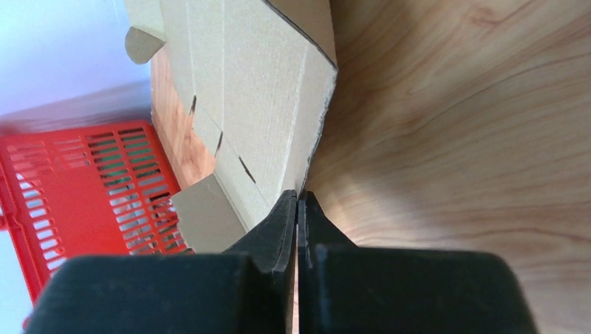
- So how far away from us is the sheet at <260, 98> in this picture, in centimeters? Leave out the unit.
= 18.1
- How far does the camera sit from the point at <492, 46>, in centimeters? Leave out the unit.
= 8.3
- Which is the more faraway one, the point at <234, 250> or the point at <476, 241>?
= point at <476, 241>
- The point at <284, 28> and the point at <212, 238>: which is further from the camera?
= point at <212, 238>
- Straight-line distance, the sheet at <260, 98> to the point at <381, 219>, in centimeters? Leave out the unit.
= 9.4
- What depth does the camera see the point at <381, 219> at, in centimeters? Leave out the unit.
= 14.5
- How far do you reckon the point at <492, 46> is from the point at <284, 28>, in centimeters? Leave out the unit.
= 8.7
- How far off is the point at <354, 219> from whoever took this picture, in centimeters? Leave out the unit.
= 16.1
